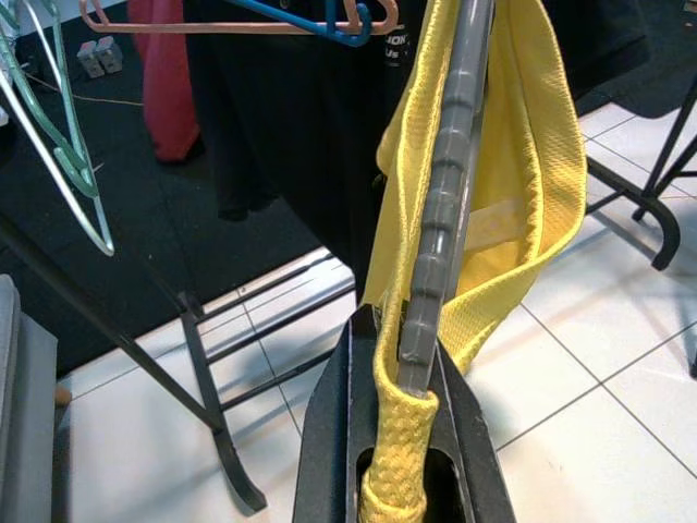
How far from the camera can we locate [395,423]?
0.210ft

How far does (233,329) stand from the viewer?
107.5 cm

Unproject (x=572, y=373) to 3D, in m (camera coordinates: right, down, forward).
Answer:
(0.440, 0.228, 0.874)

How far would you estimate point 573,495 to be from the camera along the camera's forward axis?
2.442ft

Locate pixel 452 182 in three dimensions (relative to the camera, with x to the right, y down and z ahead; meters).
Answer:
(0.018, -0.013, 0.076)

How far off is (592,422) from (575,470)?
9.7 cm

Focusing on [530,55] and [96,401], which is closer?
[530,55]

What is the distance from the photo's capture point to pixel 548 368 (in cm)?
88.9

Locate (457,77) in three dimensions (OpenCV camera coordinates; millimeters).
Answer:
(19, -33, 80)

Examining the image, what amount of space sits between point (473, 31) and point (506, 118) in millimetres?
53

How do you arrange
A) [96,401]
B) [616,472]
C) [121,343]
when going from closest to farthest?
[121,343] → [616,472] → [96,401]

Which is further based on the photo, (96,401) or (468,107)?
(96,401)

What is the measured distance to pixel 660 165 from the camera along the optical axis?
0.938m

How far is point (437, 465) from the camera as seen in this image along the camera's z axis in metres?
0.068

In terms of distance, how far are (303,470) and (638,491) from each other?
2.942 ft

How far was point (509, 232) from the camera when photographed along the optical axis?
13.1 cm

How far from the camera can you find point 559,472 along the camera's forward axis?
2.523 ft

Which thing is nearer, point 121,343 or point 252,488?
point 121,343

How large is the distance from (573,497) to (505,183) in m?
0.814

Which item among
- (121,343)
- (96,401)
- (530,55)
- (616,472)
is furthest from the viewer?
(96,401)

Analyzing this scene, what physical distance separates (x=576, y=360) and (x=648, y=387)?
12.9 centimetres

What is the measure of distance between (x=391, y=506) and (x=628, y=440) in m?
0.914

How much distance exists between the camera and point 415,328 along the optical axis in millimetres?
68
